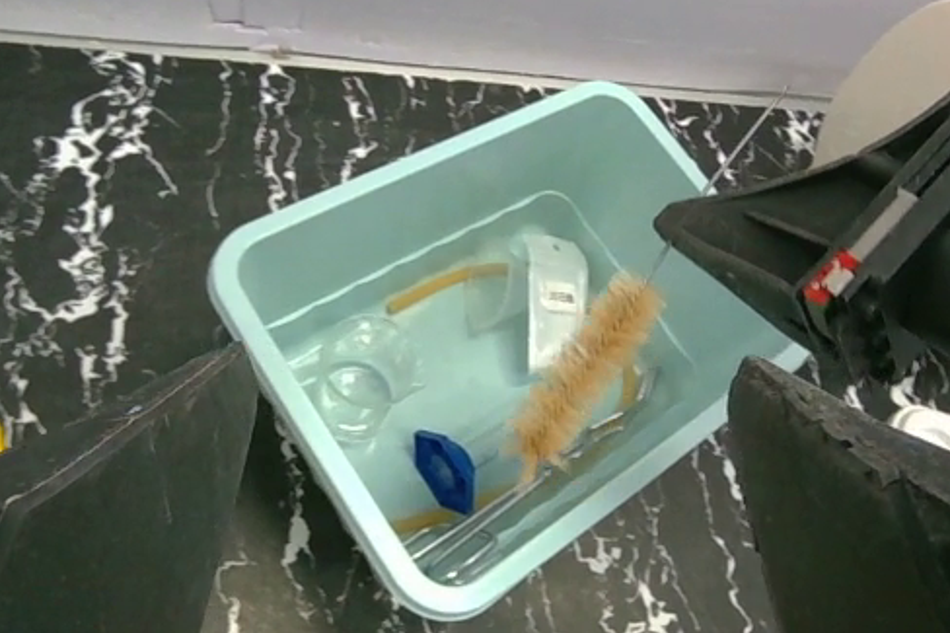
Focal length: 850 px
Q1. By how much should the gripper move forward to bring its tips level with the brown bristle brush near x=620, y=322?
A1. 0.115 meters.

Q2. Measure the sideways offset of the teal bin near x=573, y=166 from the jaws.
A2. 0.053 meters to the right.

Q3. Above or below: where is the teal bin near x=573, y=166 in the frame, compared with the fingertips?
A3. Above.

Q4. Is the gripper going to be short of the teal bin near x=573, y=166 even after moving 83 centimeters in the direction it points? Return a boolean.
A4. False

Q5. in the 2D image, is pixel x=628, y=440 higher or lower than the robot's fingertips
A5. Lower.

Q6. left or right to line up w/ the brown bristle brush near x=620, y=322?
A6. Right.

